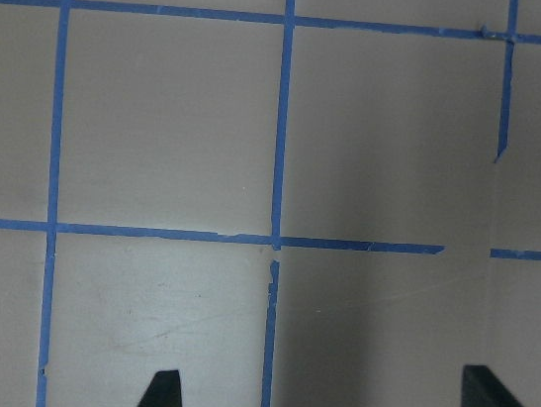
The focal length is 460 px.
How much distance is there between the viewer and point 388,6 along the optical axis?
0.501 metres

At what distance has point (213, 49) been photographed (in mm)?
501

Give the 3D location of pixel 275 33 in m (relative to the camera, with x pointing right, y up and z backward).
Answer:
(0.006, 0.185, -0.501)

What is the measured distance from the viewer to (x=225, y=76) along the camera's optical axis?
501 mm

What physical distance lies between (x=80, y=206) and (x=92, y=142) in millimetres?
71

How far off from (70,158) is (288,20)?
279 mm

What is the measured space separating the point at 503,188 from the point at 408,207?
0.108 m

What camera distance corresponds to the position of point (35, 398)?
49.9 cm

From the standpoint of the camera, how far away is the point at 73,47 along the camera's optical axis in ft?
1.643

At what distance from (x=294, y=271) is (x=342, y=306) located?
0.066m

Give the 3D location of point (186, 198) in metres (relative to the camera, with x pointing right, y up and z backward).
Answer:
(-0.091, 0.005, -0.500)

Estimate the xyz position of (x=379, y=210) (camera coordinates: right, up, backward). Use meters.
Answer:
(0.120, -0.008, -0.500)

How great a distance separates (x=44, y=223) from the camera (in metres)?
0.500

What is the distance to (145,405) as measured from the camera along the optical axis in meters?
0.122

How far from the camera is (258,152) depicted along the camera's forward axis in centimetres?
50.0

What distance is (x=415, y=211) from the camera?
49.9 centimetres

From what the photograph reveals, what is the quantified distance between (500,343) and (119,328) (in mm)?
420

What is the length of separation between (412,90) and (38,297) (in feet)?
1.526
